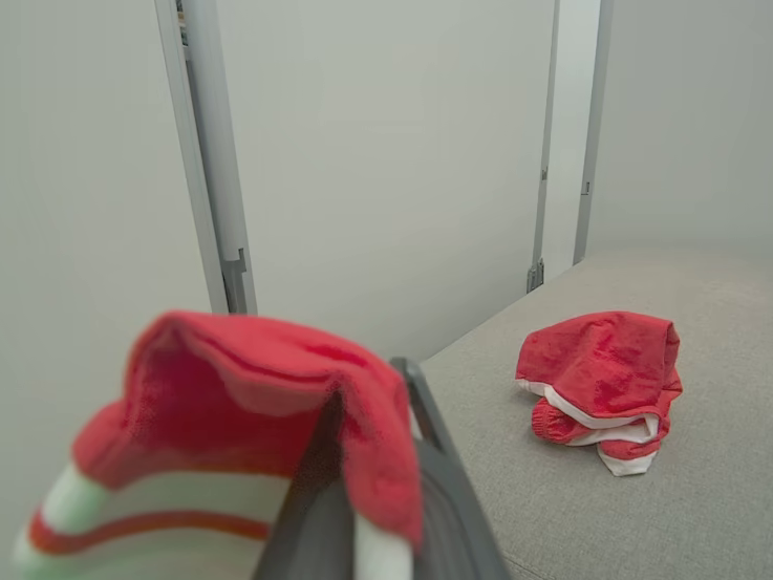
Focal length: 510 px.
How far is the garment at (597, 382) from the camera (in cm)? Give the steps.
Actual size: about 13.0 cm
Edges: (582, 445), (615, 311)
Size in pixels = sqrt((615 - 582)^2 + (445 - 311)^2) = 138 px
Depth = focal length * actual size / size in pixels = 510 * 13.0 / 138 = 48.0 cm
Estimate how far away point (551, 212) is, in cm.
152.5
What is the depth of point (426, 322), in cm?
116.0
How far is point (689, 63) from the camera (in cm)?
116.0
